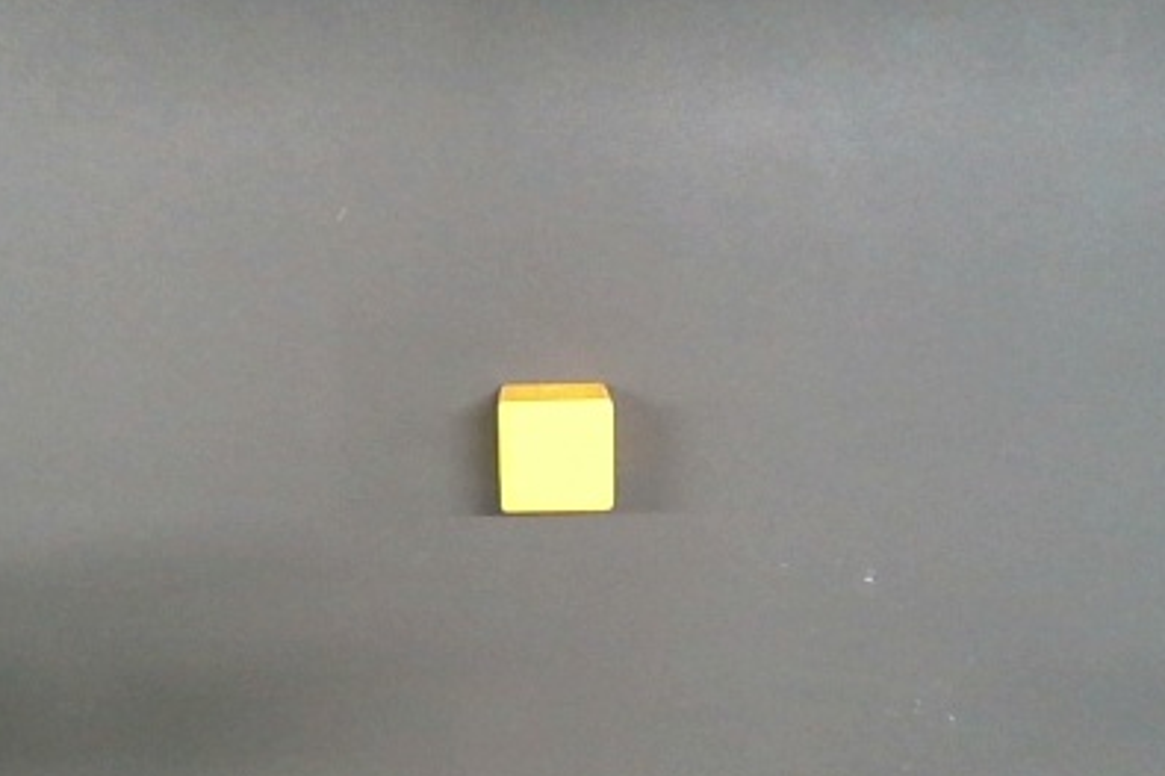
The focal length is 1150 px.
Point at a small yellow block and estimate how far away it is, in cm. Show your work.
Pixel: (553, 426)
Edges: (557, 385), (557, 511)
Apparent size = 511 - 385 = 126 px
Physical size ≈ 5.7 cm
Depth = focal length × physical size / apparent size = 1150 × 5.7 / 126 = 52.0 cm
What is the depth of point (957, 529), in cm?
55.3
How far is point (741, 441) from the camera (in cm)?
54.9
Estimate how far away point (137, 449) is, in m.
0.56
